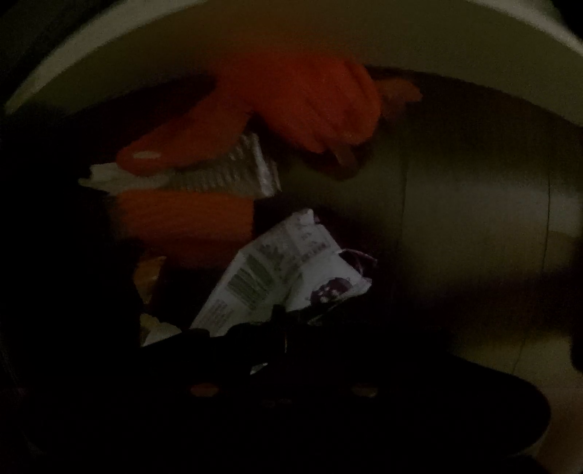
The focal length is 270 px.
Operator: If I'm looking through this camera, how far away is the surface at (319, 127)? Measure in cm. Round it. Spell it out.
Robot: thirteen centimetres
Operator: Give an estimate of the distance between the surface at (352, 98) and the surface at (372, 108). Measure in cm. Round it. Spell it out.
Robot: one centimetre
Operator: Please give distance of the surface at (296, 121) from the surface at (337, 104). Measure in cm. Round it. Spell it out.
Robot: two centimetres
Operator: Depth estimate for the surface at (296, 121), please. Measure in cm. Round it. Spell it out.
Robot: thirteen centimetres
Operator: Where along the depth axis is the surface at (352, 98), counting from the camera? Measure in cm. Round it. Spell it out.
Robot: twelve centimetres
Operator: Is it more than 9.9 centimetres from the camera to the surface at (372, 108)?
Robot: yes
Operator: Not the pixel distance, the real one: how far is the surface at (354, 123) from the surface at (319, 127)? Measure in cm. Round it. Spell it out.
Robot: two centimetres
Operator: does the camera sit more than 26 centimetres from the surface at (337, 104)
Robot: no
